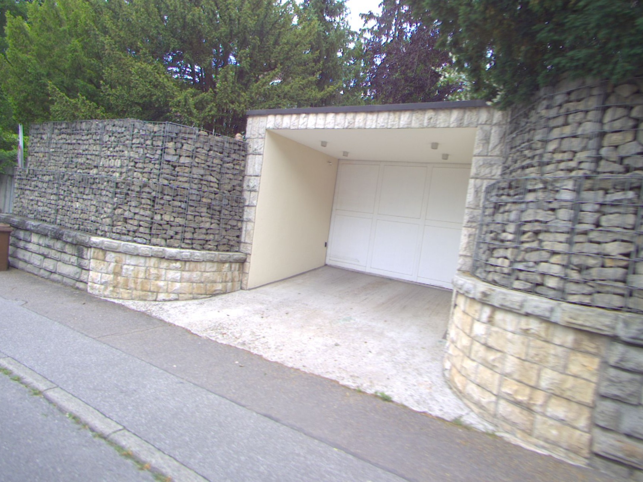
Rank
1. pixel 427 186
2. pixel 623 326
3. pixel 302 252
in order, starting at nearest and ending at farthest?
1. pixel 623 326
2. pixel 427 186
3. pixel 302 252

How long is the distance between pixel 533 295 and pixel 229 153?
222 inches

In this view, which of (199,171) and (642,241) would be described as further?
(199,171)

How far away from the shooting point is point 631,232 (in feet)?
9.56

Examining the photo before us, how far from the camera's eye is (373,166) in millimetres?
9006

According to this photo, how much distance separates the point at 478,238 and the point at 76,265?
21.9 feet

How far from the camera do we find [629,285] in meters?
2.96

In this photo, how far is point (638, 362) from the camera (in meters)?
2.67

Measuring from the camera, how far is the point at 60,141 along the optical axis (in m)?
8.46

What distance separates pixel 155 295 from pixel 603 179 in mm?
6272

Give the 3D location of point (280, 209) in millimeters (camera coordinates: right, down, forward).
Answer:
(-819, -600, 8038)

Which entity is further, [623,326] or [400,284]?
[400,284]

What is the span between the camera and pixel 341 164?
9492mm

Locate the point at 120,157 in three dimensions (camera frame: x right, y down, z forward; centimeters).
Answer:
(-354, -142, 722)

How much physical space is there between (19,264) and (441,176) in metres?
8.87

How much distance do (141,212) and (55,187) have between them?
2.65 metres

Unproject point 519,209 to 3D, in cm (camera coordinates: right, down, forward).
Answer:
(184, -28, 360)

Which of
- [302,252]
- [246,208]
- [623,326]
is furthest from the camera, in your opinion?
[302,252]

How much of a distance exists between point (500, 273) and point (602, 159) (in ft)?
4.14

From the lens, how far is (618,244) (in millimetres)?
2953

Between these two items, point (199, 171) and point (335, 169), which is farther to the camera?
point (335, 169)

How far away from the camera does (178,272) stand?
22.1ft

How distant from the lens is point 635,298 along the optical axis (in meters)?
2.89
